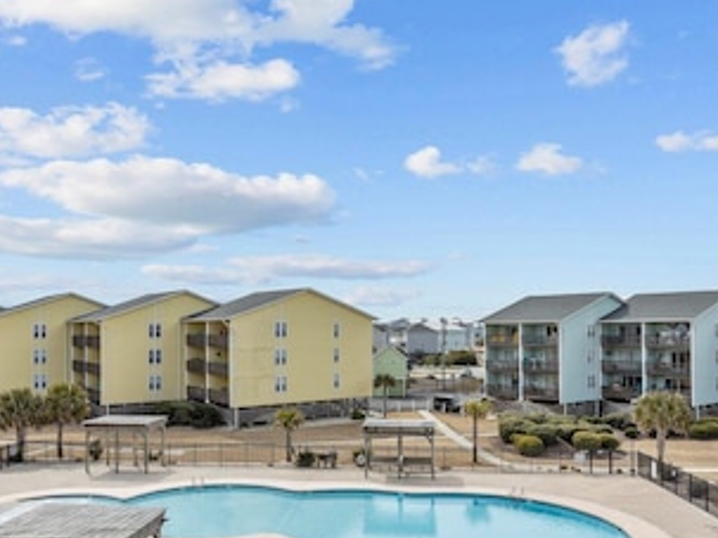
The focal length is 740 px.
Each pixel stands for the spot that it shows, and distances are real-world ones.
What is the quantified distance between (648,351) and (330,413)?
3022 centimetres

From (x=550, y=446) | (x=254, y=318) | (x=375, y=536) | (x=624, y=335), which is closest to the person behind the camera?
(x=375, y=536)

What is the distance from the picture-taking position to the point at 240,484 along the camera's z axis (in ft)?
114

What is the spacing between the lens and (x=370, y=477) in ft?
120

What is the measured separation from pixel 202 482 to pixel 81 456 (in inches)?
452

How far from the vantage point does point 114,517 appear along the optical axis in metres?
18.1

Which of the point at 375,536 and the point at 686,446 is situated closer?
the point at 375,536

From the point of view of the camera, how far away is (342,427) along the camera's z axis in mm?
56132

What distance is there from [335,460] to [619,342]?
4142cm

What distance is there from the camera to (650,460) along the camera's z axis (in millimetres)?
38277

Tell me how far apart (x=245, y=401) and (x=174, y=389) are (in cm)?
886

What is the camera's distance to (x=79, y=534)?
54.6 feet

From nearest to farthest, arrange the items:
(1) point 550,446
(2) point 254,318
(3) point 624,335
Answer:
(1) point 550,446 → (2) point 254,318 → (3) point 624,335

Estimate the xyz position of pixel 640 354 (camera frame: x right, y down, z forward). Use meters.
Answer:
(26.32, 8.22, 69.54)

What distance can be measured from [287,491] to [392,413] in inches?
1304

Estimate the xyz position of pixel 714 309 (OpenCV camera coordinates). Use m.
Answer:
(32.02, 3.91, 67.79)

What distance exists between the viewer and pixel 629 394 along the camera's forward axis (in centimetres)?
6986

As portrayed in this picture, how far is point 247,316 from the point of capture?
58.2 m

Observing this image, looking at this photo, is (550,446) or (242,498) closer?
(242,498)

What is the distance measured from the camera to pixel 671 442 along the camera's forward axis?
2033 inches

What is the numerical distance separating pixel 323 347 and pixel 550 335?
22.9 metres

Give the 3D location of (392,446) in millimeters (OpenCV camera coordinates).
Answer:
(2134, 11723, 47330)

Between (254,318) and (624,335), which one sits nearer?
(254,318)
